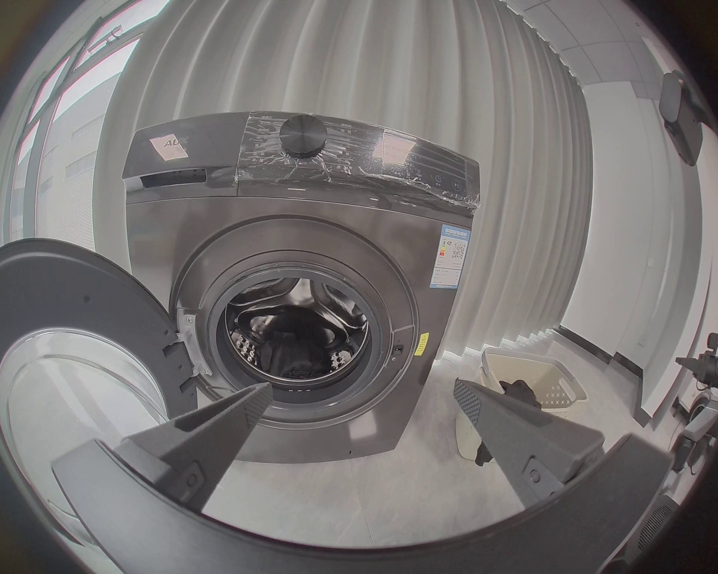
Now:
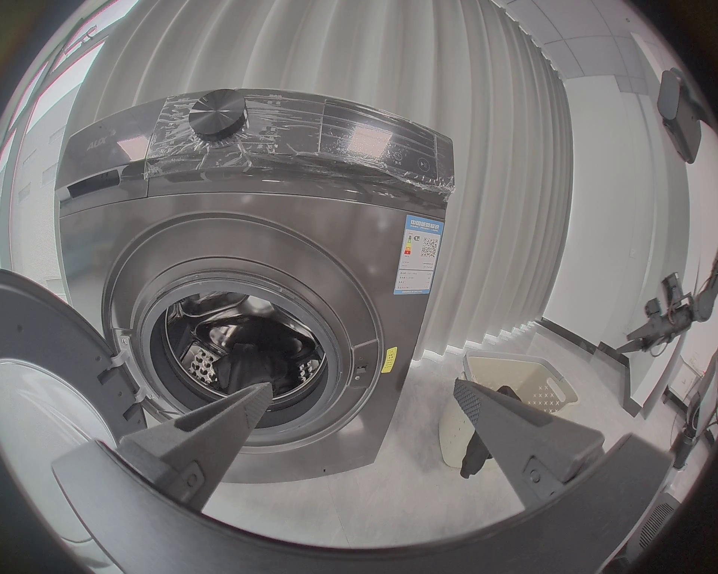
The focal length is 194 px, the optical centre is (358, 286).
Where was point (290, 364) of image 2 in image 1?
[325, 353]
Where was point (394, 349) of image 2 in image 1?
[426, 334]
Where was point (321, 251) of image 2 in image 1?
[378, 250]
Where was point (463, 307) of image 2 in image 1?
[483, 310]
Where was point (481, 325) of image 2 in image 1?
[499, 329]
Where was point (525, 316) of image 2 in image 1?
[544, 323]
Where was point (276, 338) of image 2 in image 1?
[311, 328]
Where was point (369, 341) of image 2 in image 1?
[407, 326]
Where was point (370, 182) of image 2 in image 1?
[416, 198]
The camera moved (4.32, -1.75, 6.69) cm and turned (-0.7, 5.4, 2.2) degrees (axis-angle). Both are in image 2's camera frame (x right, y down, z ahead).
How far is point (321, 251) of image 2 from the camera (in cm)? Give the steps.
Same point in image 1: (378, 250)
Lens distortion: small
With the camera's turn undone = (378, 250) rotated by (0.7, -5.4, -2.2) degrees = (358, 247)
Parallax in x = 358 - 321 = 37 px
Pixels from centre = 358 - 358 = 0 px
Depth = (focal length · move right - pixels from centre · move ahead) / parallax = (194 · 4.32 - 0 · 6.69) / 37 = (838.08 - 0) / 37 = 838.08 / 37 = 22.7 cm
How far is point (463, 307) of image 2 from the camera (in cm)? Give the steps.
Same point in image 1: (483, 310)
Lens distortion: too large to triangulate
Estimated depth ≈ 107.9 cm
